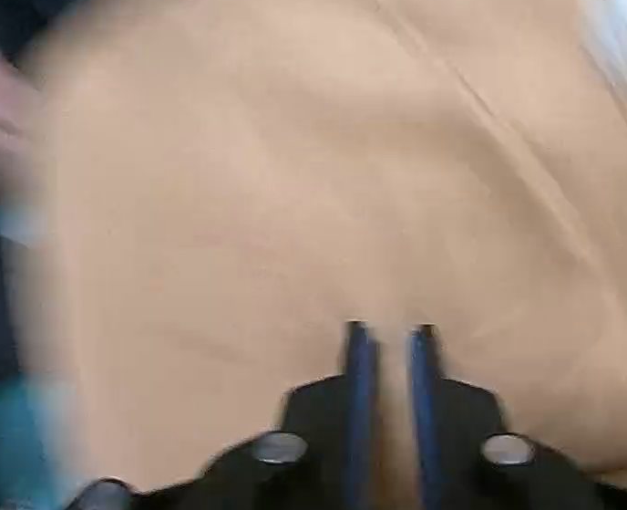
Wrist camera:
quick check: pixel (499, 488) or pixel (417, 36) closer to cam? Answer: Closer: pixel (499, 488)
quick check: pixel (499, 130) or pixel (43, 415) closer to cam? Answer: Closer: pixel (499, 130)
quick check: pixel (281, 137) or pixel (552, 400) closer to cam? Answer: Closer: pixel (552, 400)
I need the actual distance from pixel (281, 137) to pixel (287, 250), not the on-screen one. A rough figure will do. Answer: Best guess: 3 centimeters.
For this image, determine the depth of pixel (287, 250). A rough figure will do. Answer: 14 centimeters.
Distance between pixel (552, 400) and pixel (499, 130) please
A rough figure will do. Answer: Around 7 centimeters, point to point.
